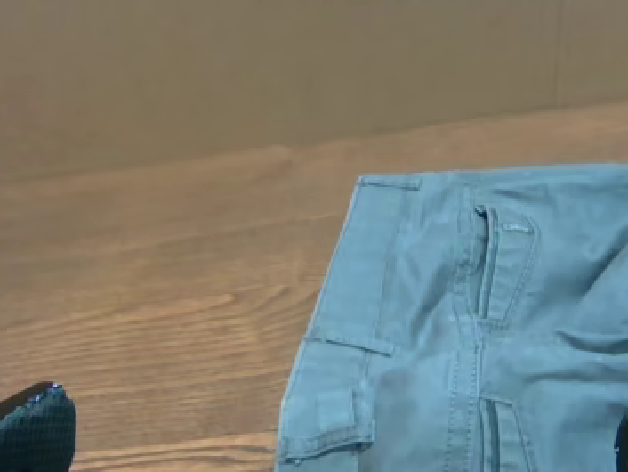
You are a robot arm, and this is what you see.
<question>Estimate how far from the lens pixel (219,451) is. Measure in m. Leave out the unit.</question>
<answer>0.301</answer>
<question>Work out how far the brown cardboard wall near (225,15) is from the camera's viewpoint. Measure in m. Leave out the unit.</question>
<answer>0.542</answer>
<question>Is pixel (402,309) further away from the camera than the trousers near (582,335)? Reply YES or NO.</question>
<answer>YES</answer>
